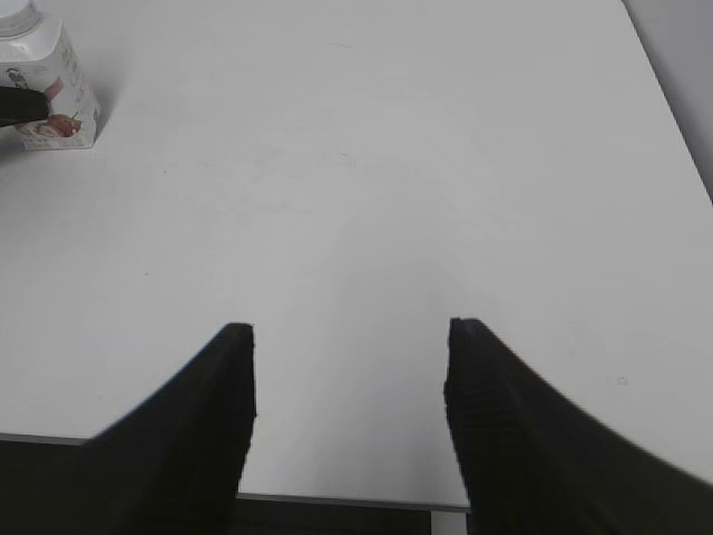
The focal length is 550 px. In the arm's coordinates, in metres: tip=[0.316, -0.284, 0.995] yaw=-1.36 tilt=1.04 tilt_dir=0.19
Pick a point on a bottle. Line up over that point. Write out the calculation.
Bottle: pixel (38, 58)
Spot straight below the gripper: (329, 527)
Error right in the image: about -0.203 m
Error up in the image: about 0.275 m
Image right, in the arm's axes = (cos(yaw), sin(yaw)) = (cos(-1.36), sin(-1.36)) = (0.209, -0.978)
Image up, in the arm's axes = (-sin(yaw), cos(yaw)) = (0.978, 0.209)
Move = error right * image right + error up * image up = -0.203 * (0.209, -0.978) + 0.275 * (0.978, 0.209) = (0.227, 0.256) m
Target = tip + move = (0.316, -0.284) + (0.227, 0.256) = (0.543, -0.028) m
Distance to move = sqrt(0.227^2 + 0.256^2) = 0.342 m
Lined up to begin with (within 0.02 m)? 0.342 >= 0.02, so no
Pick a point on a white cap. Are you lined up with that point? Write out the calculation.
White cap: pixel (13, 22)
Spot straight below the gripper: (329, 527)
Error right in the image: about -0.213 m
Error up in the image: about 0.283 m
Image right, in the arm's axes = (cos(yaw), sin(yaw)) = (cos(-1.36), sin(-1.36)) = (0.209, -0.978)
Image up, in the arm's axes = (-sin(yaw), cos(yaw)) = (0.978, 0.209)
Move = error right * image right + error up * image up = -0.213 * (0.209, -0.978) + 0.283 * (0.978, 0.209) = (0.232, 0.267) m
Target = tip + move = (0.316, -0.284) + (0.232, 0.267) = (0.548, -0.017) m
Distance to move = sqrt(0.232^2 + 0.267^2) = 0.354 m
Lined up (within 0.02 m)? 0.354 >= 0.02, so no
